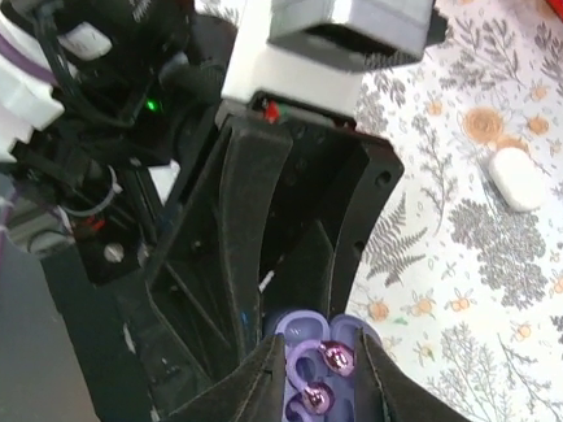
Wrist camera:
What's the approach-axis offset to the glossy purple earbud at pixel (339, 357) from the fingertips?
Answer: 22mm
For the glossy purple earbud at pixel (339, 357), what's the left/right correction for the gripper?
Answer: right: 7mm
